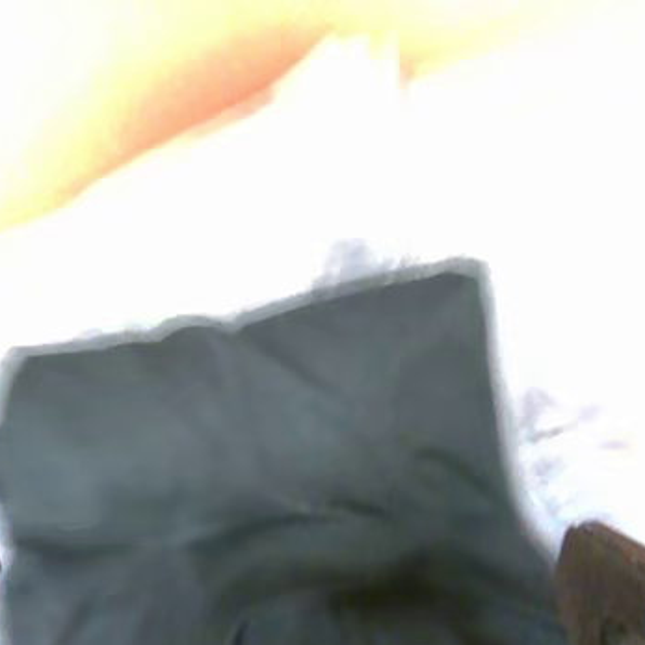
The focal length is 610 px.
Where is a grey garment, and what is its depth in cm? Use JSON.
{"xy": [240, 476], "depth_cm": 19.9}
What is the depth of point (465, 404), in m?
0.209
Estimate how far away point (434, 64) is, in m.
0.350
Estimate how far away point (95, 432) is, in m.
0.205
